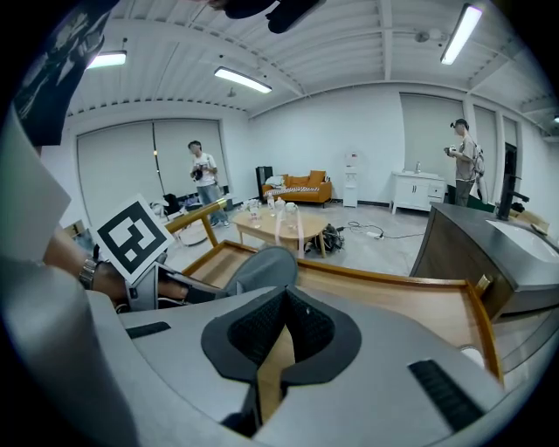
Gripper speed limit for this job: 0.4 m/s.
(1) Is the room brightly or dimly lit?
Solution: Brightly lit
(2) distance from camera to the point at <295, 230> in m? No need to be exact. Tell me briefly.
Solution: Roughly 0.9 meters.
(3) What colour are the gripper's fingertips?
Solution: Black
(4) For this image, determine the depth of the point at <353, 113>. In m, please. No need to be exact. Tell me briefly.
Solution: Somewhere near 2.1 meters.
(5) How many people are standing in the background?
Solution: Two people are standing in the background.
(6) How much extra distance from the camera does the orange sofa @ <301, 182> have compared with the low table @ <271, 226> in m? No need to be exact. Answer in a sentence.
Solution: That's about 2.2 meters.
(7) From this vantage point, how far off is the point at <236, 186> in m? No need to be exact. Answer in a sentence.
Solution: I'd estimate 3.6 meters.
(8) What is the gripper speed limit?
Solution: 0.4 m/s
